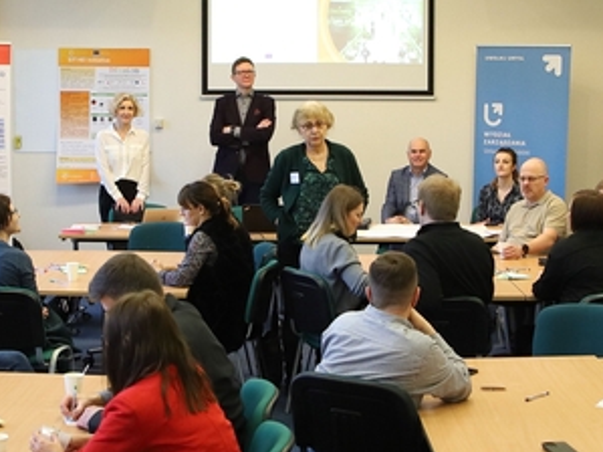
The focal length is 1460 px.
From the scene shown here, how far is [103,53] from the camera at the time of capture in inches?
500

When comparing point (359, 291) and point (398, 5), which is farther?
point (398, 5)

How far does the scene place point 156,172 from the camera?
12.9m

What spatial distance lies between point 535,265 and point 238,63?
12.2 ft

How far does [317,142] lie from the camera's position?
9.49 meters

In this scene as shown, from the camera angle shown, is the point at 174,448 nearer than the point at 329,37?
Yes

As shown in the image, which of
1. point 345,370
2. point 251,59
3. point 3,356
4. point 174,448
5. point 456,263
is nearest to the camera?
point 174,448

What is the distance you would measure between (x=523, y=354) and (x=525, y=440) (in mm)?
3351

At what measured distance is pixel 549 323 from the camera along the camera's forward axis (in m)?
5.74

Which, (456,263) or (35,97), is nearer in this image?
(456,263)

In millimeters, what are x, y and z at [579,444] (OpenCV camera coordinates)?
(769, 605, 4051)

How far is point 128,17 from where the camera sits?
1273cm

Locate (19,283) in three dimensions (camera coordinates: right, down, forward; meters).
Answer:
(-1.27, 0.26, 6.53)

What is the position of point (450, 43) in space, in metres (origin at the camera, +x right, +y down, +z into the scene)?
(1.30, -1.59, 12.80)

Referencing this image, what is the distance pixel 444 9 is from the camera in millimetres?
12754

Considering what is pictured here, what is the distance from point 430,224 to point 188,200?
3.74 feet

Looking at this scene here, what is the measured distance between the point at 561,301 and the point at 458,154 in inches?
240

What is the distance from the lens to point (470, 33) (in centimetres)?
1281

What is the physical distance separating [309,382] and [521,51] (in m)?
8.49

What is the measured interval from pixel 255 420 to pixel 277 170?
5.31 metres

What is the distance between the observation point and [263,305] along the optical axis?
24.7ft

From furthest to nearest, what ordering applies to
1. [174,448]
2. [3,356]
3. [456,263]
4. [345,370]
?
[456,263]
[3,356]
[345,370]
[174,448]

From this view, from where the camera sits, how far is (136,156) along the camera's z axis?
1134 centimetres
